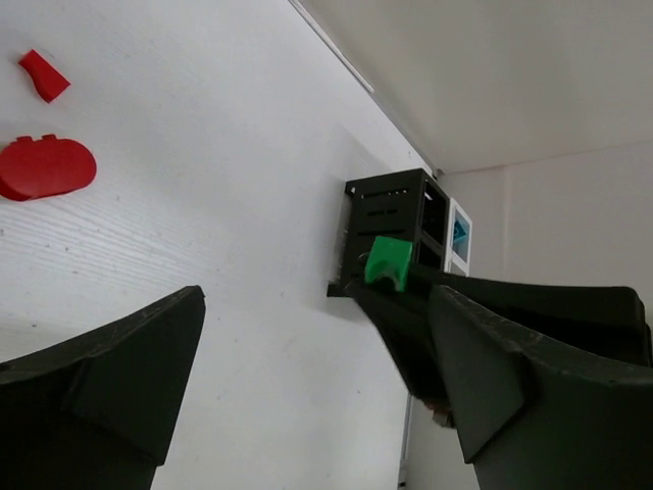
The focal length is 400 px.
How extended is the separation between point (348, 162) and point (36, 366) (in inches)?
23.57

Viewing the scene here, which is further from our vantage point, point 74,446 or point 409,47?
point 409,47

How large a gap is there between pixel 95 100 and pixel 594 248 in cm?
81.8

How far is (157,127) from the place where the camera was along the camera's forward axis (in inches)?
15.29

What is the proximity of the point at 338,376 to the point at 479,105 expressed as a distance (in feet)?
1.798

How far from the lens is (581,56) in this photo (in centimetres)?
59.8

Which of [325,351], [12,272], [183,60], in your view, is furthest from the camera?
[325,351]

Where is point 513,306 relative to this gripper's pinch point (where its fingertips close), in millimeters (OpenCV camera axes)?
(87, 9, 27)

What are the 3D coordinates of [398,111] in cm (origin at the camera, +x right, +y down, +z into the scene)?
(13.8, -27.7, 79.4)

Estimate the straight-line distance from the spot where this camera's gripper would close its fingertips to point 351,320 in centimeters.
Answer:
49.1

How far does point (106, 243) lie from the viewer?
1.136 ft

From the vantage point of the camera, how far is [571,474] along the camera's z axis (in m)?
0.066

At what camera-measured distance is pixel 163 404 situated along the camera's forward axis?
0.115 metres

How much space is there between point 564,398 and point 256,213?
44.5cm

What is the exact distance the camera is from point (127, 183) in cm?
36.2

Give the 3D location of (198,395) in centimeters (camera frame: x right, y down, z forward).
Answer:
(-13.5, 14.9, 41.0)

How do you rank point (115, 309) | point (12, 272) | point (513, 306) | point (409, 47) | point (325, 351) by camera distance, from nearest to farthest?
1. point (513, 306)
2. point (12, 272)
3. point (115, 309)
4. point (325, 351)
5. point (409, 47)

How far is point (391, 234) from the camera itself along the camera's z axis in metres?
0.552

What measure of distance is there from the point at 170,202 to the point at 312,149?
242 millimetres

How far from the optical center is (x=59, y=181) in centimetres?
29.2

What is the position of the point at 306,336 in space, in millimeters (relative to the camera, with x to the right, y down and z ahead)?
(-31, 117, 544)

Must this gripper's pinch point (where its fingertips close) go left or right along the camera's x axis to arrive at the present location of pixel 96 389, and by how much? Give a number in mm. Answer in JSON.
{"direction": "left", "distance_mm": 43}

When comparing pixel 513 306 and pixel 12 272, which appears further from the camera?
pixel 12 272

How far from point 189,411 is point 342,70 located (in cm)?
53.9

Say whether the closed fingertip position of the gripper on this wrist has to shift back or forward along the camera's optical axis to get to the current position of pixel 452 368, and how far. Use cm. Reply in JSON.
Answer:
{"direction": "back", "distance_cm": 2.8}

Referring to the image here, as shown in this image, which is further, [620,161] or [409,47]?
[620,161]

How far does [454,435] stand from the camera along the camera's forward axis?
0.765m
